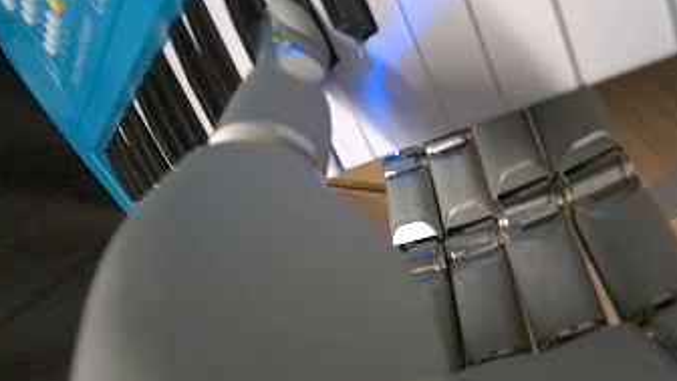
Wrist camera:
Could you tell me how far apart the spot at column 3, row 212 and the spot at column 63, row 186 really are? Tell me briefly.
Answer: About 3.0 inches, straight-line.
What's the depth of the spot at column 85, row 279 in this frame? Tell me briefly.
Answer: Estimated at 26.7 inches.
If I'm looking through this camera, how far away is the spot at column 61, row 238? Tell me briefly.
Answer: I'd say 27.3 inches.
Check whether the distance from the camera to the spot at column 3, row 212 is below 60 inches.
Answer: yep
Check: the spot at column 35, row 176 nearer than 13 inches to camera?
Answer: nope
Range to the spot at column 63, row 186? Tell me briefly.
Answer: About 28.4 inches.
what is distance between the spot at column 61, row 238 and the spot at column 35, row 176
Tell me briefly.
Answer: Looks like 3.8 inches.
